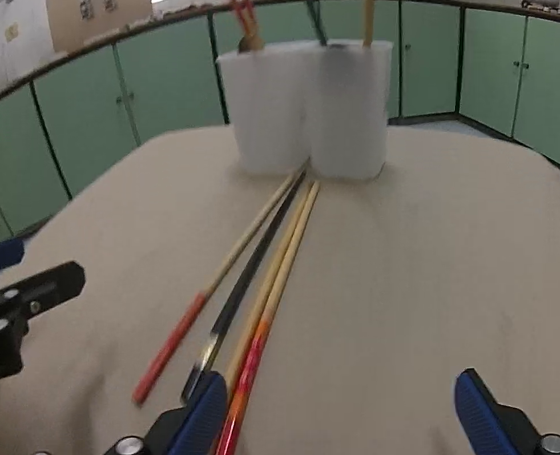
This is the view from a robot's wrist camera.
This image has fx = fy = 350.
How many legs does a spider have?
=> Eight legs
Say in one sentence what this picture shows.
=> Several thin sticks lie side by side on a beige table in front of white cups, seen from a gripper's camera.
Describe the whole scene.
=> A beige tabletop holds a few thin sticks, some with red ends and one dark, lying close together and pointing towards white cups that hold more sticks. Green cupboards line the background below a counter. Parts of a gripper can be seen at the edges of the view.
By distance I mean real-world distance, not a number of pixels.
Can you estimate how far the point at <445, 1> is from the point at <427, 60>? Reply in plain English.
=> About 393 millimeters.
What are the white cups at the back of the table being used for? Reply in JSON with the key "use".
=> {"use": "holding sticks upright"}
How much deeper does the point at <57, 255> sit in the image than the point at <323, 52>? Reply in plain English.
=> Around 57 millimeters deeper.
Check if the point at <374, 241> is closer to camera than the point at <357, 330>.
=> nope
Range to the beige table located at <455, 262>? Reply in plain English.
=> The beige table located at <455, 262> sits about 206 millimeters away.
